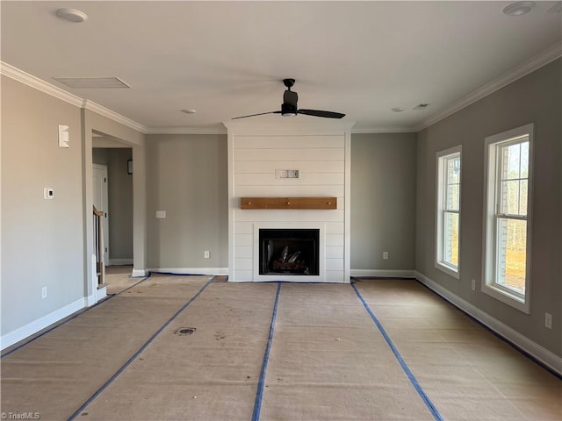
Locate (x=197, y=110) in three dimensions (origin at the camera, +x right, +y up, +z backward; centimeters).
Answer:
(-115, 137, -448)

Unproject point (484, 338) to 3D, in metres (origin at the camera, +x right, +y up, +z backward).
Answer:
(2.00, -1.26, -3.23)

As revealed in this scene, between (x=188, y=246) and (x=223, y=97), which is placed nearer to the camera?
(x=223, y=97)

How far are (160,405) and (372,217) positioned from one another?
4.45m

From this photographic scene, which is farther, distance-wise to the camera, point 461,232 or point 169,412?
point 461,232

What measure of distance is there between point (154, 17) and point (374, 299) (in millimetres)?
3992

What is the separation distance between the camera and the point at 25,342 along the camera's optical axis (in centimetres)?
309

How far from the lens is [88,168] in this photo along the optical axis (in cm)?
413

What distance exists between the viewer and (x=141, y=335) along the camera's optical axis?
3.27m

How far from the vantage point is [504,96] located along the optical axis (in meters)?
3.25

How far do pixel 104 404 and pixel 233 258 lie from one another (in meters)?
3.30

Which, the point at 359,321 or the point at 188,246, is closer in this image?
the point at 359,321

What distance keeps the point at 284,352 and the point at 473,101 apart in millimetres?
3451

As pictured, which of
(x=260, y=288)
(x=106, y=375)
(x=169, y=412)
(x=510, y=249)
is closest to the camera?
(x=169, y=412)

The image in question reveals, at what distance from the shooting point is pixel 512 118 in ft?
10.3

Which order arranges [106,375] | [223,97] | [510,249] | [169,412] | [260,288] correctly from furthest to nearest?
1. [260,288]
2. [223,97]
3. [510,249]
4. [106,375]
5. [169,412]

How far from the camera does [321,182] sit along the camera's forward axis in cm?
534

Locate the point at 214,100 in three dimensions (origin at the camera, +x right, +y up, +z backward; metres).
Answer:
(-0.81, 1.35, -4.01)

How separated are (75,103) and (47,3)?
2.18 meters

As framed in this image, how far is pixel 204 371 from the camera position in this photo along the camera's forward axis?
2.59m

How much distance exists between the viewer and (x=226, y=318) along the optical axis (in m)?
3.72

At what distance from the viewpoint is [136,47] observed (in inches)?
102

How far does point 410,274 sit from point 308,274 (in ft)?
5.99
